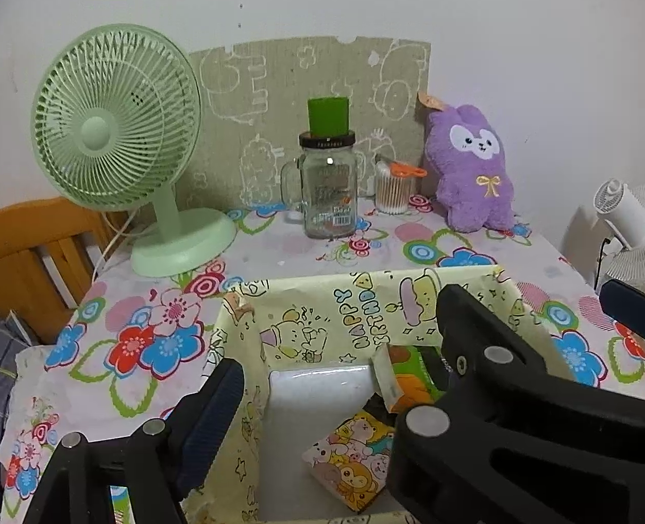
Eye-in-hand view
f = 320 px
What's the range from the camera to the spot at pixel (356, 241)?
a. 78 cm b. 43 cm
b.

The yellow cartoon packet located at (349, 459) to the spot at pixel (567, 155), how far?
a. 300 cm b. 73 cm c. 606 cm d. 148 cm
b.

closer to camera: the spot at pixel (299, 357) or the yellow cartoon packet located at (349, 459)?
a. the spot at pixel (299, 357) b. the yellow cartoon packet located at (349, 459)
b.

